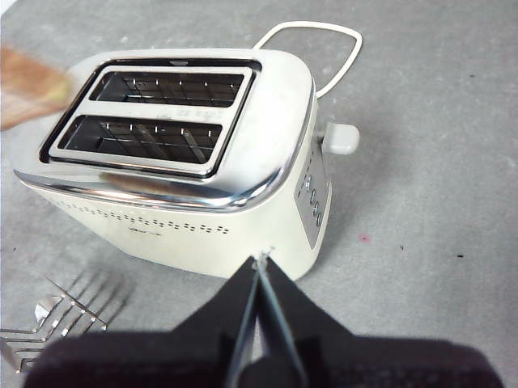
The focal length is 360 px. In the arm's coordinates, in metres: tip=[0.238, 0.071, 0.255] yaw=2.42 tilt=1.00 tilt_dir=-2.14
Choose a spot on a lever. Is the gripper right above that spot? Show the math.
Lever: at (340, 138)
Going straight down, the gripper lands at: (325, 376)
Offset right in the image: about 0.039 m
Offset up in the image: about 0.159 m
Image right, in the arm's axes = (cos(yaw), sin(yaw)) = (cos(2.42), sin(2.42)) = (-0.751, 0.661)
Image up, in the arm's axes = (-sin(yaw), cos(yaw)) = (-0.661, -0.751)
Move = offset right * image right + offset up * image up = 0.039 * (-0.751, 0.661) + 0.159 * (-0.661, -0.751) = (-0.134, -0.094) m
New position = tip + move = (0.238, 0.071) + (-0.134, -0.094) = (0.104, -0.023) m
Length of the move = sqrt((-0.134)^2 + (-0.094)^2) = 0.164 m
Lined up (within 0.02 m)? 0.164 >= 0.02, so no
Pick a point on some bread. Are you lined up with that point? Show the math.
Bread: at (27, 92)
Going straight down, the gripper lands at: (325, 376)
Offset right in the image: about -0.129 m
Offset up in the image: about 0.105 m
Image right, in the arm's axes = (cos(yaw), sin(yaw)) = (cos(2.42), sin(2.42)) = (-0.751, 0.661)
Image up, in the arm's axes = (-sin(yaw), cos(yaw)) = (-0.661, -0.751)
Move = offset right * image right + offset up * image up = -0.129 * (-0.751, 0.661) + 0.105 * (-0.661, -0.751) = (0.027, -0.164) m
New position = tip + move = (0.238, 0.071) + (0.027, -0.164) = (0.265, -0.093) m
Length of the move = sqrt(0.027^2 + (-0.164)^2) = 0.166 m
Lined up (within 0.02 m)? 0.166 >= 0.02, so no
